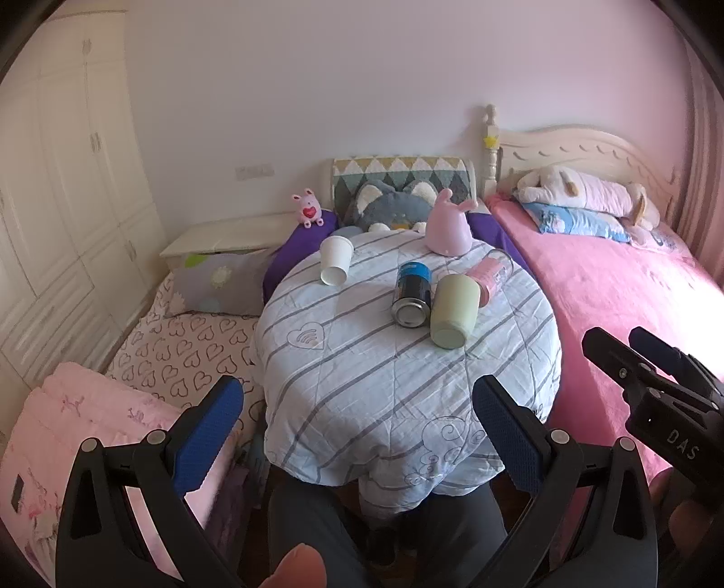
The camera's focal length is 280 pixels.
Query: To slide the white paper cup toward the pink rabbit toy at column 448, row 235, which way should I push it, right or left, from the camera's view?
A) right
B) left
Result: A
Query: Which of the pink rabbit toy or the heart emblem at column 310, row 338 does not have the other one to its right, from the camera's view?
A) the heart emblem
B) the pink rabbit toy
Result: B
